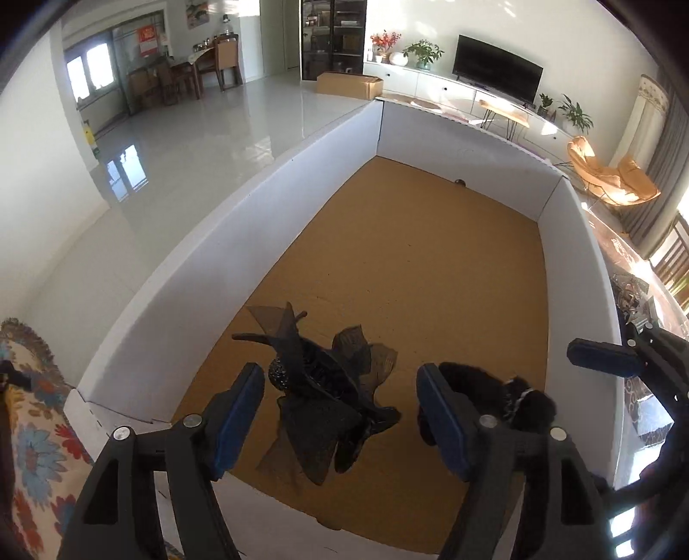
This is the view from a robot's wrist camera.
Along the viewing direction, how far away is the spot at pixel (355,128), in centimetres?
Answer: 25.2 cm
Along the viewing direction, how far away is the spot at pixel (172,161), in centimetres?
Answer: 148.2 cm
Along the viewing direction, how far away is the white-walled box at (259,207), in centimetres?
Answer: 17.4 cm
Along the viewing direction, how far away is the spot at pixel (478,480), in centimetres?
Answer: 4.3 cm
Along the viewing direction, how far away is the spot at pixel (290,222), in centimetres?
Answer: 22.1 cm
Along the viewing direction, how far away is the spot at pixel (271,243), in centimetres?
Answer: 20.8 cm
